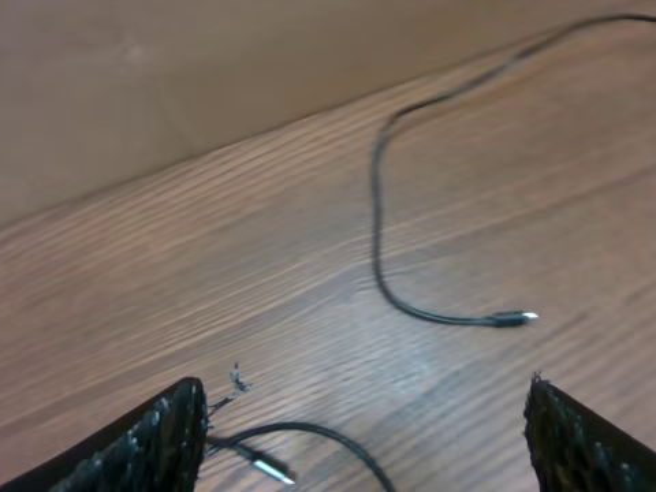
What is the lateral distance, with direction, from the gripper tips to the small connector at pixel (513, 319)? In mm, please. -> Around 103 mm right.
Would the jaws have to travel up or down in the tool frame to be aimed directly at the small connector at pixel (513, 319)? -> You'd move down.
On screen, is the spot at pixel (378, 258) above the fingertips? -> Yes.
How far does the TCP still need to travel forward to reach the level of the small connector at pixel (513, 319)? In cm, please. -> Approximately 20.0 cm.
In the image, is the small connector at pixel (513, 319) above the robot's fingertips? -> Yes.
